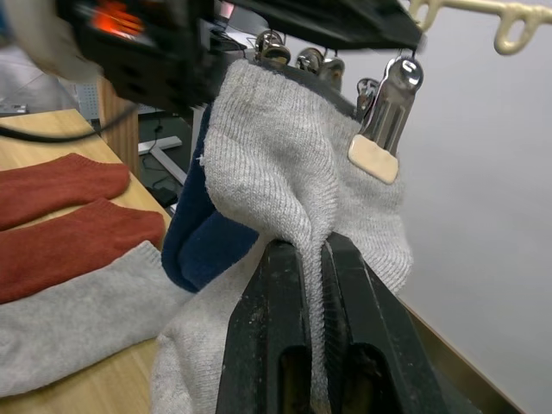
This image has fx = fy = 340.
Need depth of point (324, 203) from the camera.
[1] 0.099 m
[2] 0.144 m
[1]

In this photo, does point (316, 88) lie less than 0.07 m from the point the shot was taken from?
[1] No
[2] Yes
[1]

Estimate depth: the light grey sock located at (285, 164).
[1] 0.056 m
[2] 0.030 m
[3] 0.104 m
[3]

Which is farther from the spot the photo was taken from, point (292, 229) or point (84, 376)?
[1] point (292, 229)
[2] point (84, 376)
[2]

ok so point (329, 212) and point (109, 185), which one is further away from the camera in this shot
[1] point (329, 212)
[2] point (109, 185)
[2]

